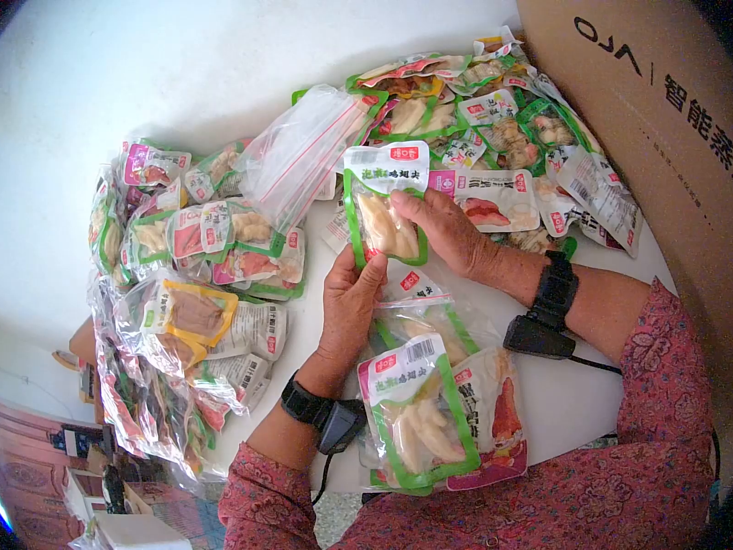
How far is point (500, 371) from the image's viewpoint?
0.766 feet

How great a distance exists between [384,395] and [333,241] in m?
0.224

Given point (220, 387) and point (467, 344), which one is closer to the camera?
point (467, 344)

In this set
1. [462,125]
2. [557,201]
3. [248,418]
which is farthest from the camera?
[248,418]

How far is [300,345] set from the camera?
36.5cm

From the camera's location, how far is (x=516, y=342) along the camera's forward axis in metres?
0.238

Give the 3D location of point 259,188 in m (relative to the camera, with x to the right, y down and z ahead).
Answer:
(-0.152, -0.124, 0.369)

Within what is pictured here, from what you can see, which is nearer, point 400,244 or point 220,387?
point 400,244

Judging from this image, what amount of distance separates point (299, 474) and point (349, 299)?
0.216m

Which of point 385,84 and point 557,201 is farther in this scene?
point 385,84

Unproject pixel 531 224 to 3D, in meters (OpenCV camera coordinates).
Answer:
(0.180, -0.055, 0.267)

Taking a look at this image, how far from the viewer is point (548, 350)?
223 mm

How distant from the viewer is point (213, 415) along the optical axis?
1.180 feet

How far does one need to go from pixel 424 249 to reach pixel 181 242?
33.3cm

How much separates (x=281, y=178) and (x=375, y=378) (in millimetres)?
281

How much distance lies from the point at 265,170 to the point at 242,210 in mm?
67

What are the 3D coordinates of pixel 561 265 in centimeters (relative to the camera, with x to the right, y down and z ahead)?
(17.7, -0.8, 21.1)

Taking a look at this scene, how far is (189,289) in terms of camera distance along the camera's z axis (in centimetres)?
33.2

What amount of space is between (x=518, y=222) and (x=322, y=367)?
0.866ft

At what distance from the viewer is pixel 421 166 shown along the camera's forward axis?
0.245 m

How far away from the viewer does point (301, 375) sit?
28.3 centimetres

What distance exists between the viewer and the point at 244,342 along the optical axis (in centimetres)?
32.9

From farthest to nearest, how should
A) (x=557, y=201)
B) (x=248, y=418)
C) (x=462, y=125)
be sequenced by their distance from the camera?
(x=248, y=418) → (x=462, y=125) → (x=557, y=201)
